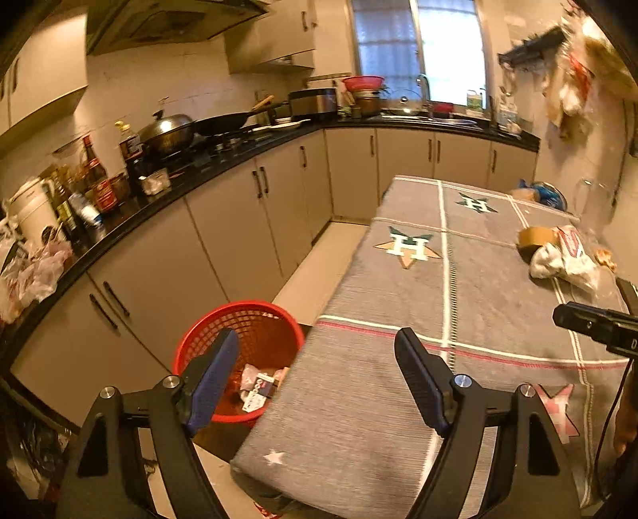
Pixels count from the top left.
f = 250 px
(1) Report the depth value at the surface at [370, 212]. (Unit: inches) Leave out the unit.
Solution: 68.5
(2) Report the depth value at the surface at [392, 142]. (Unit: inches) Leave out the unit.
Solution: 53.3
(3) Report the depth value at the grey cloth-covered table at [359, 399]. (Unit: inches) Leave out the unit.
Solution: 7.7
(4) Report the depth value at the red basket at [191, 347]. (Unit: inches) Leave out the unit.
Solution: 13.9
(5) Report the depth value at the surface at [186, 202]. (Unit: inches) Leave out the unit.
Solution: 27.4
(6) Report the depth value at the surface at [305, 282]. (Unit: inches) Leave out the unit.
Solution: 55.9
